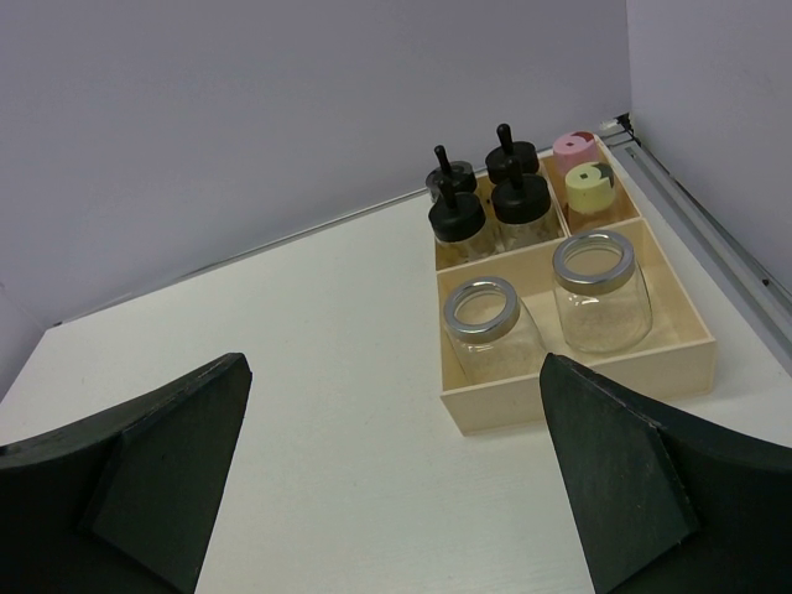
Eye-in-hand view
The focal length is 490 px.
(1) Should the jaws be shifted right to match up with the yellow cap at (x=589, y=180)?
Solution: yes
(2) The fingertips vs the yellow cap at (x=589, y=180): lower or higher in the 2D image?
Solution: lower
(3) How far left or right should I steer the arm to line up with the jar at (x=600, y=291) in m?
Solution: right: 0.177 metres
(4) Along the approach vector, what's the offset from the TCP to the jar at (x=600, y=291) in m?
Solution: ~0.194 metres
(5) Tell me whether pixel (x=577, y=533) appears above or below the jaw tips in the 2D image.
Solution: below
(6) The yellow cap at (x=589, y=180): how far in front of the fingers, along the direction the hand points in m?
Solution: ~0.336 metres
